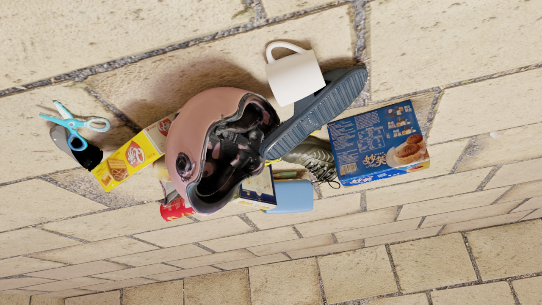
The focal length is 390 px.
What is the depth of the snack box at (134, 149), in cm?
84.4
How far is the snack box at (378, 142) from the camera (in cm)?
92.0
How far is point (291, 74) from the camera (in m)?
0.643
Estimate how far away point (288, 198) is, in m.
1.204
